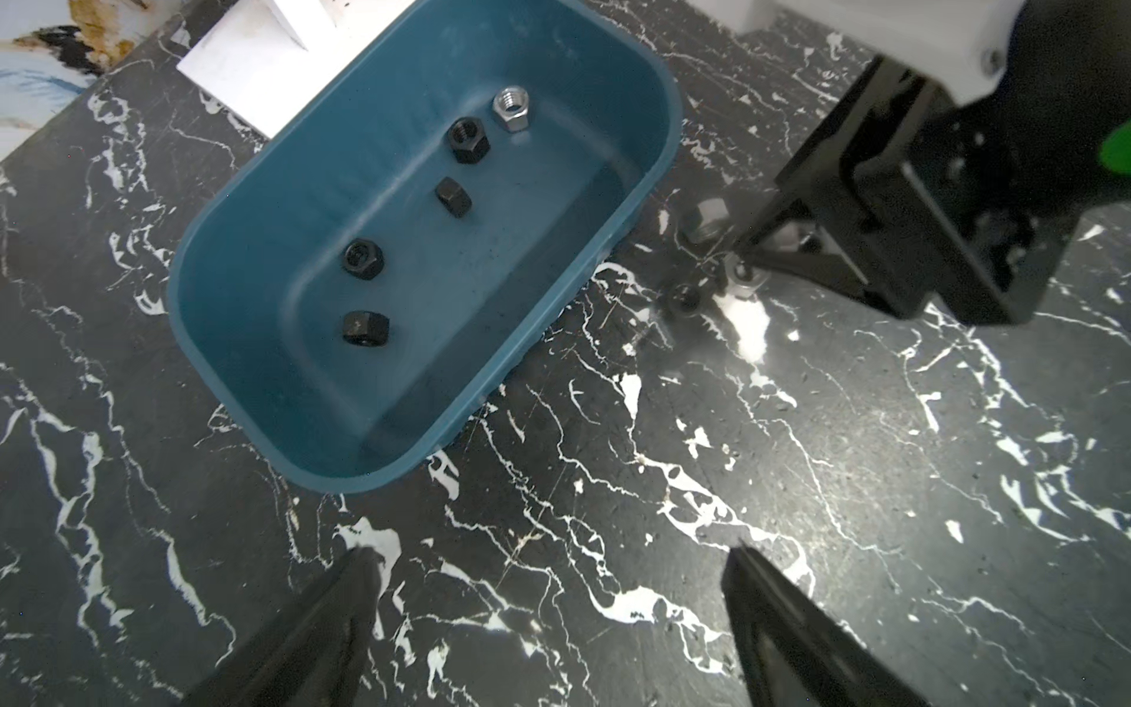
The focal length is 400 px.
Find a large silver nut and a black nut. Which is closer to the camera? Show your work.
Large silver nut: at (704, 222), depth ≈ 21.4 cm
Black nut: at (469, 143), depth ≈ 24.8 cm
Compare the depths: 21.4 < 24.8
Answer: large silver nut
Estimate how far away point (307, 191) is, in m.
0.224
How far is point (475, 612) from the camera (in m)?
0.202
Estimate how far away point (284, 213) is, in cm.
22.2
